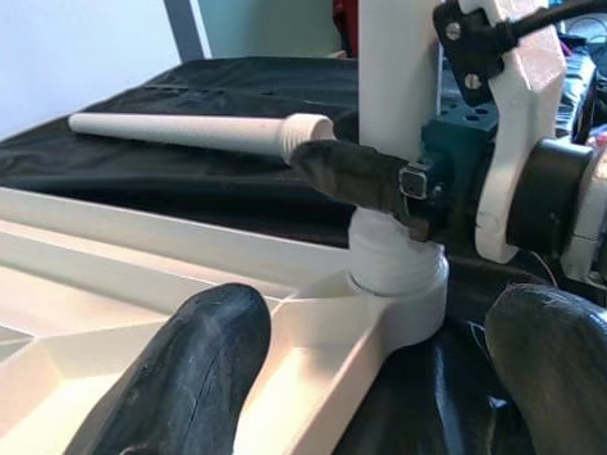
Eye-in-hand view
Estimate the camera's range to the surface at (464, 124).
Roughly 20.0 centimetres from the viewpoint.
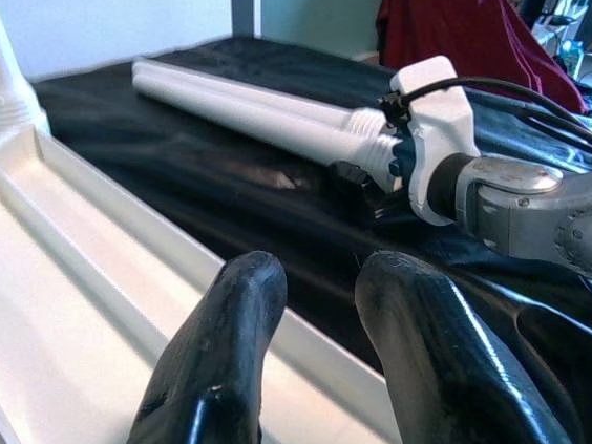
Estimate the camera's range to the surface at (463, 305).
Roughly 7.0 centimetres from the viewpoint.
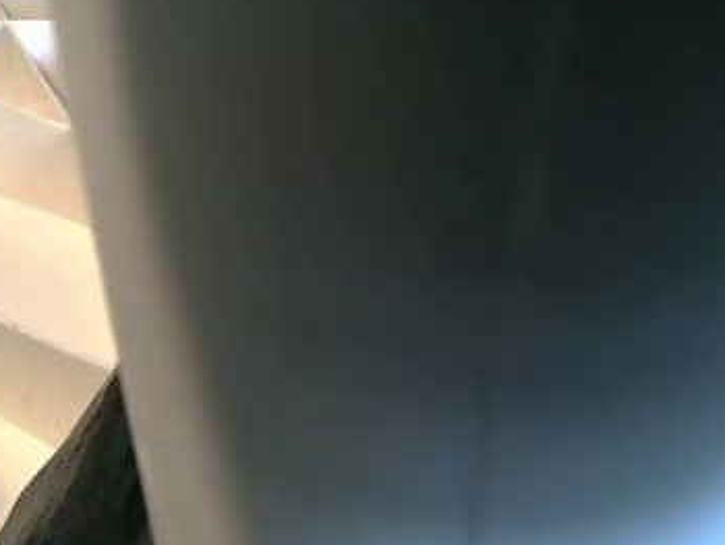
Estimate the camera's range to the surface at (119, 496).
Roughly 6.5 centimetres from the viewpoint.
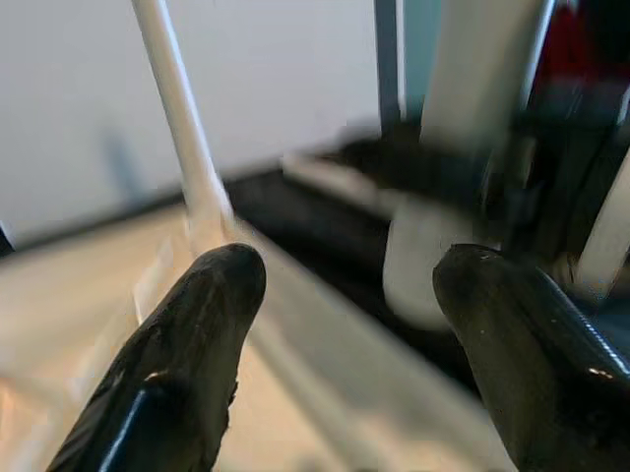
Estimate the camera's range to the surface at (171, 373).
Roughly 6.0 centimetres from the viewpoint.
